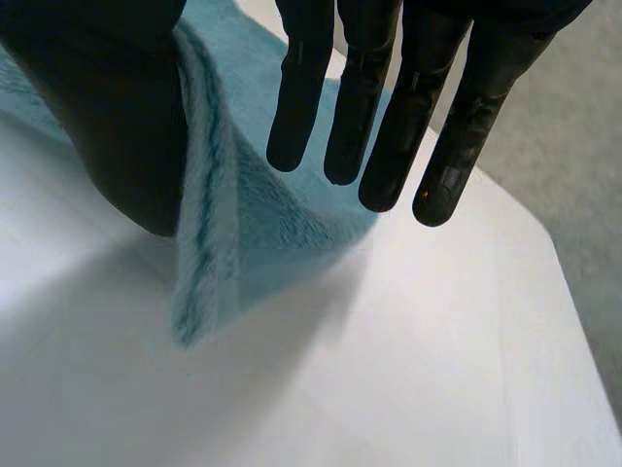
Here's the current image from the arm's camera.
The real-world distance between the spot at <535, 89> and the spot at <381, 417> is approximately 54 cm.
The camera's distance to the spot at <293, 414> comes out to 15 cm.
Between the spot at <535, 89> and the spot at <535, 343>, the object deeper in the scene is the spot at <535, 89>.
